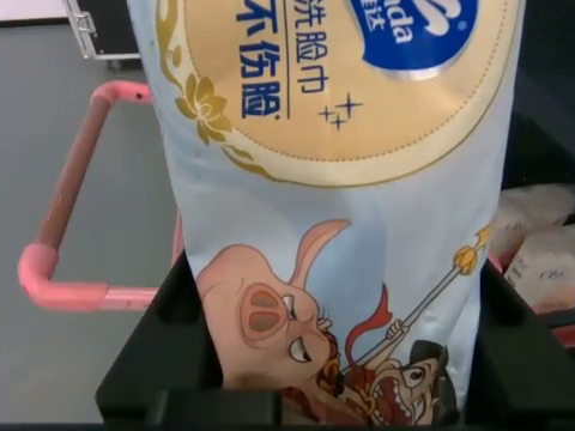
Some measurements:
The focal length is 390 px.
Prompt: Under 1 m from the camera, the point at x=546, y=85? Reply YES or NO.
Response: YES

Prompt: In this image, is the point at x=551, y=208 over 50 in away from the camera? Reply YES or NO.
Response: NO

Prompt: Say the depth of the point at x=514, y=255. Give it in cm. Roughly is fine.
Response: It's 74 cm away.

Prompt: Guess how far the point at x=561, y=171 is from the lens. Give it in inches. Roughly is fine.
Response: Depth: 32 in.

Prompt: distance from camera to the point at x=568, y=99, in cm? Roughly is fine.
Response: 47 cm, roughly.

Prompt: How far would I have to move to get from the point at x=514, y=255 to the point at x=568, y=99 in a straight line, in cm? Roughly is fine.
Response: Roughly 36 cm in a straight line.

